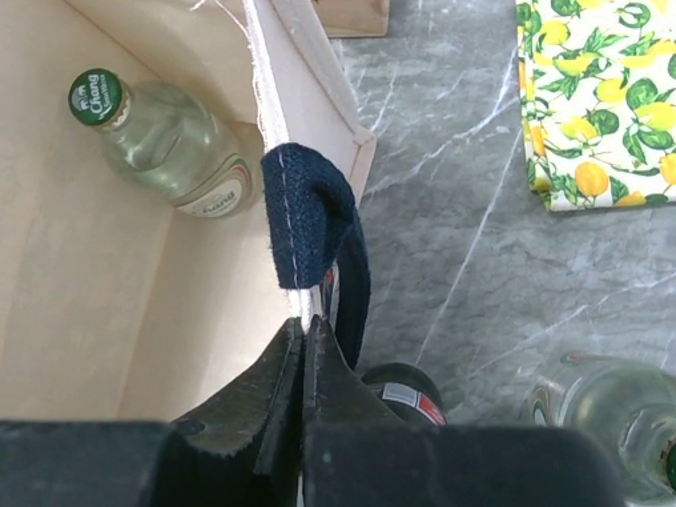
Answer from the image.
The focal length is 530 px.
[request] How far off is the spot at (493, 139) from the spot at (156, 173) (cm)?
[reply] 23.1
[request] At what distance from the camera does the spot at (156, 173) appear (cm)?
[reply] 28.0
[request] In terms of distance from the camera, does the spot at (594, 77) exceed the spot at (196, 421)? Answer yes or no.
[reply] Yes.
[request] Find the real distance, not the image one, between the spot at (196, 421) and the spot at (594, 77). Measure in cm.
[reply] 37.4
[request] How far is the spot at (47, 450) to the spot at (534, 49) (cm)?
[reply] 39.9
[request] Looking at this photo, what's the depth of the spot at (534, 49) (cm)?
[reply] 36.7
[request] How far from the camera would you say the spot at (461, 52) is (cm)?
[reply] 38.6
